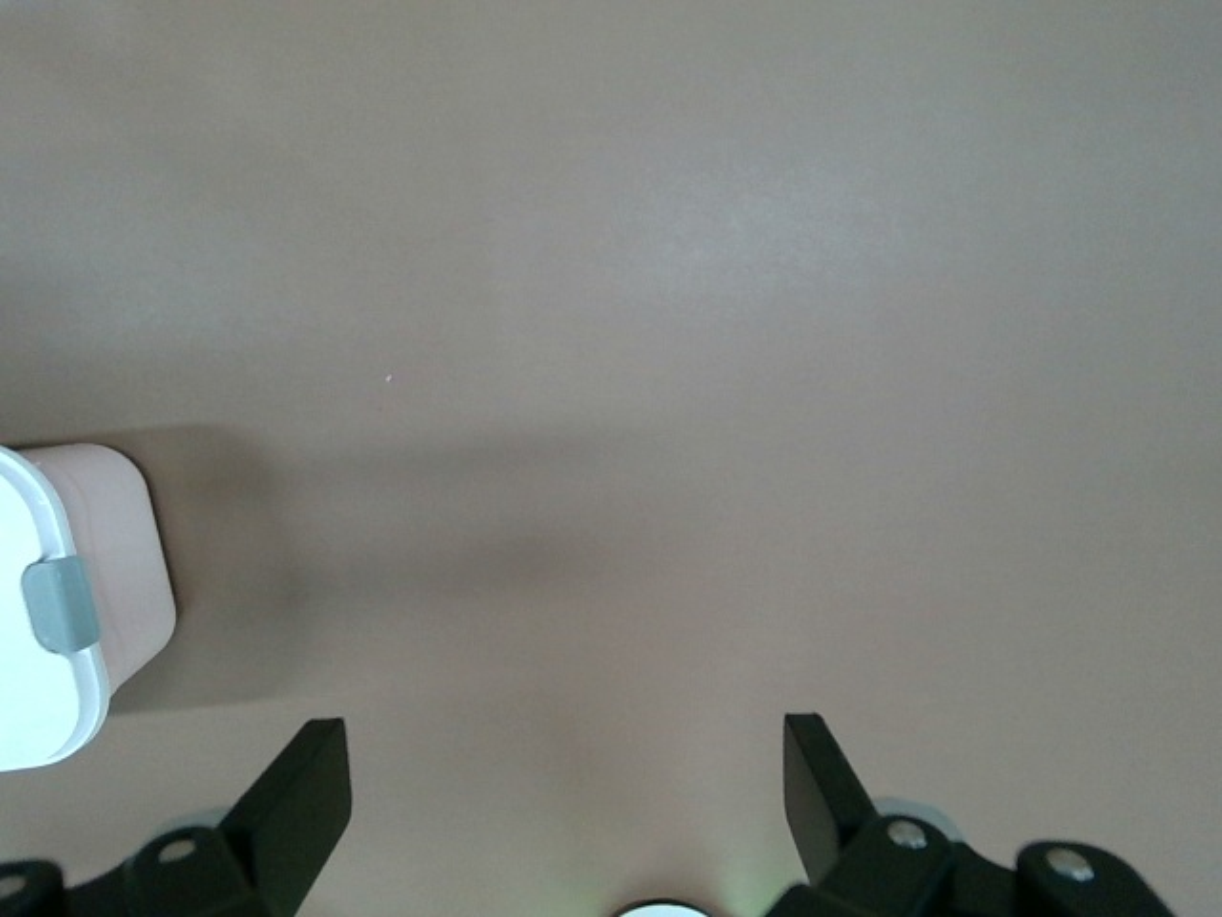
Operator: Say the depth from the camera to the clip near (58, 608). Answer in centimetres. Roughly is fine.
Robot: 49 centimetres
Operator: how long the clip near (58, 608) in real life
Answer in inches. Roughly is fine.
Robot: 3 inches
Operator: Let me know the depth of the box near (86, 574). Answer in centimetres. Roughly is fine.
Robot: 52 centimetres
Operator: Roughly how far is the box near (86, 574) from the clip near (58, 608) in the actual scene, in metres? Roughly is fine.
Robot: 0.03 metres
